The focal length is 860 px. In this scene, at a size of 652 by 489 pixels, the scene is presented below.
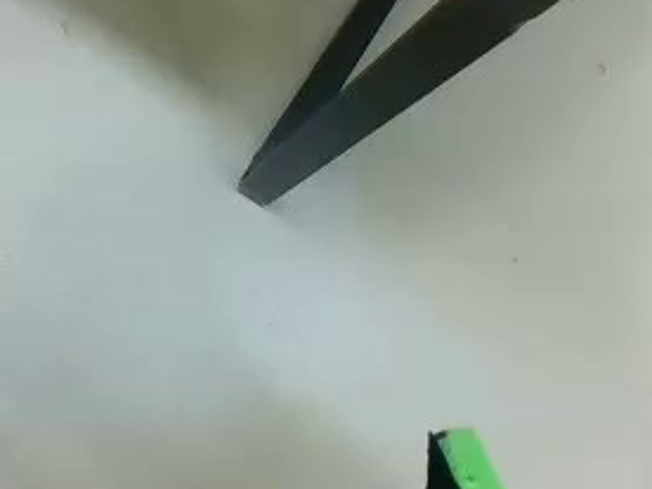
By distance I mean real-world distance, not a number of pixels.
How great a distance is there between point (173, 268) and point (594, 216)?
0.441ft

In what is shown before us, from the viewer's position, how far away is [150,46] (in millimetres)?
252

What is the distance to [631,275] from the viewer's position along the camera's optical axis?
27.2 cm

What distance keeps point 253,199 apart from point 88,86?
0.198 feet

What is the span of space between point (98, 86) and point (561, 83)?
14.8cm

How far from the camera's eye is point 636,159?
0.28m

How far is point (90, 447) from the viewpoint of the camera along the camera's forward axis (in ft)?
0.78

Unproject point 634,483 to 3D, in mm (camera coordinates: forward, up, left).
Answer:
(264, -77, -103)

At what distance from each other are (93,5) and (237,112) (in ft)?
0.18

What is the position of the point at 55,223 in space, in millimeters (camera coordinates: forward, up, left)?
(242, 6, 78)

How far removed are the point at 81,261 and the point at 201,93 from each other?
0.06 m

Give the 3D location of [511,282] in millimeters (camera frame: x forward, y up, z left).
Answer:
(264, -12, -58)

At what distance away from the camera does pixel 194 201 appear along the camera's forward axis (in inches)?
9.82

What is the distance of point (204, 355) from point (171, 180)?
0.171 feet

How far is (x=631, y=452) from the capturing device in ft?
0.87

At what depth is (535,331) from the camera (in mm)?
263

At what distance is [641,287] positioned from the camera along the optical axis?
10.69 inches

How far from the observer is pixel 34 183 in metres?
0.24
